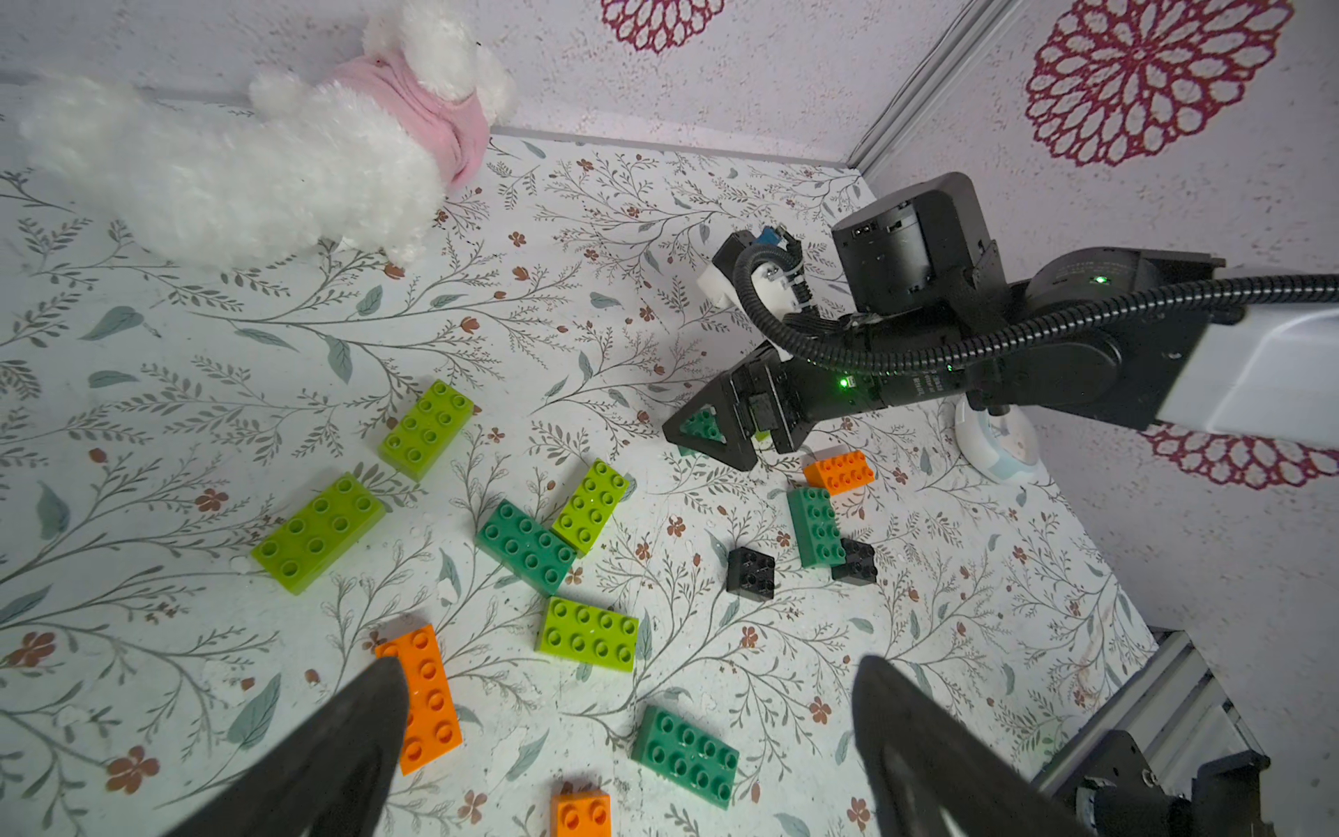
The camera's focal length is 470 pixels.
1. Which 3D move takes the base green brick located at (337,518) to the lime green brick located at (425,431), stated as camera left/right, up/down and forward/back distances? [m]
Right 0.036 meters, up 0.048 meters, forward 0.039 meters
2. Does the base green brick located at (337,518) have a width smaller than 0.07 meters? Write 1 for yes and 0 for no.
1
